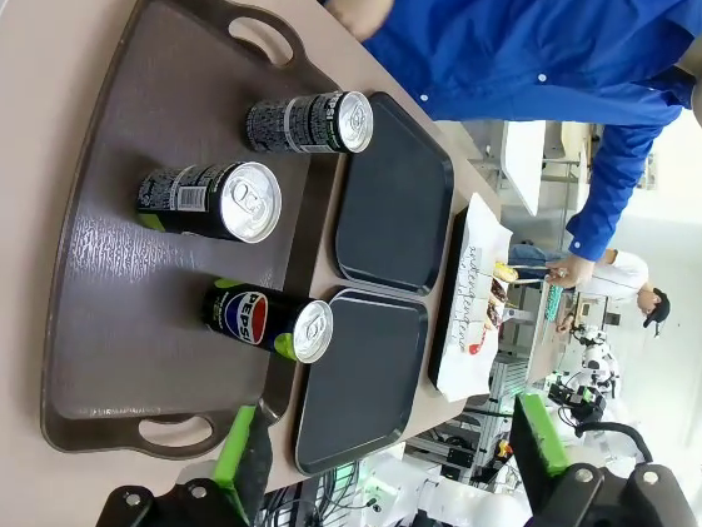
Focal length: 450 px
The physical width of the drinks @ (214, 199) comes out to 4.7 centimeters.
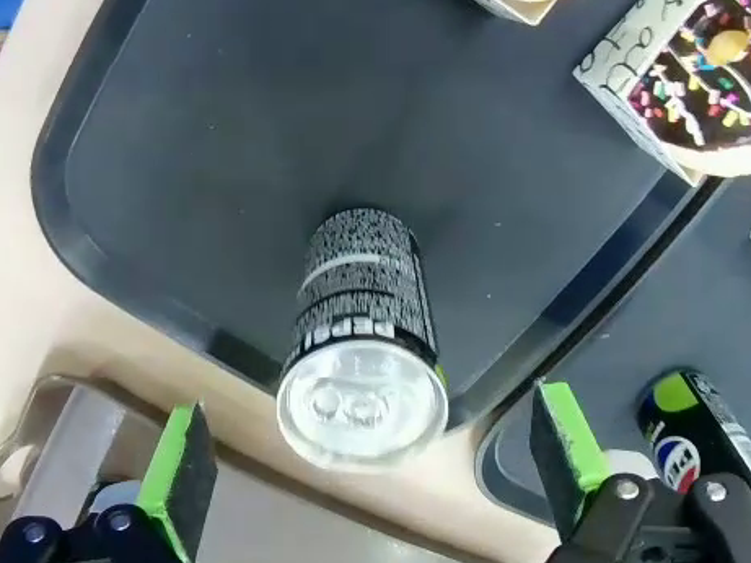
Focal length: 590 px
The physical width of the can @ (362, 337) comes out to 4.2 centimeters.
